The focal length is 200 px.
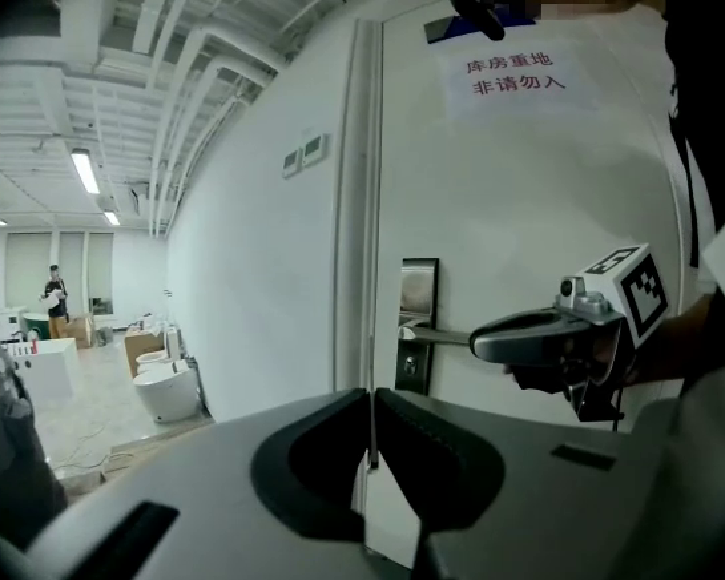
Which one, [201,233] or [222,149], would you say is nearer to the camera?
[222,149]

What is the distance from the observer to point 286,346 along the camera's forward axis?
0.611 m

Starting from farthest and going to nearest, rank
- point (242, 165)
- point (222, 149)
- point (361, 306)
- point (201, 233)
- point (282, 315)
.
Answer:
point (201, 233) > point (222, 149) > point (242, 165) > point (282, 315) > point (361, 306)

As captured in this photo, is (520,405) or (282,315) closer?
(520,405)

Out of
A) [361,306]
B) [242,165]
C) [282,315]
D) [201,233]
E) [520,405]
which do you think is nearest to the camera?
[520,405]

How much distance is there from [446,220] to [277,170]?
636 millimetres

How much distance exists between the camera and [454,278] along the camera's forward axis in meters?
0.334

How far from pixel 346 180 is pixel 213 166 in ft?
5.138

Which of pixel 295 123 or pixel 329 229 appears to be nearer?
pixel 329 229

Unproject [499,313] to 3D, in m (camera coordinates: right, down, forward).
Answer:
(0.226, 0.038, 0.291)

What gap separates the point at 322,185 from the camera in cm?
50.5

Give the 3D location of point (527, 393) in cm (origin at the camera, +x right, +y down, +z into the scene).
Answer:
(27.6, 17.3, 25.5)

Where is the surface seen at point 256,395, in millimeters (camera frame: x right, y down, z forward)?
(-487, 480, 790)

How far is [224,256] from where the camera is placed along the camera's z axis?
0.960 meters

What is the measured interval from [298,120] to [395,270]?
674mm

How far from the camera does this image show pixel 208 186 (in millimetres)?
1276

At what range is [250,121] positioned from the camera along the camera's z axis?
0.859 meters

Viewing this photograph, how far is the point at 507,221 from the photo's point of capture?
27.8cm

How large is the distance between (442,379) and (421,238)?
272mm

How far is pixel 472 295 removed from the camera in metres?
0.317

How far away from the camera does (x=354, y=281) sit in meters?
0.440

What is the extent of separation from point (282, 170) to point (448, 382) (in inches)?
31.02

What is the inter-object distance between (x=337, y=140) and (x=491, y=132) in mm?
357
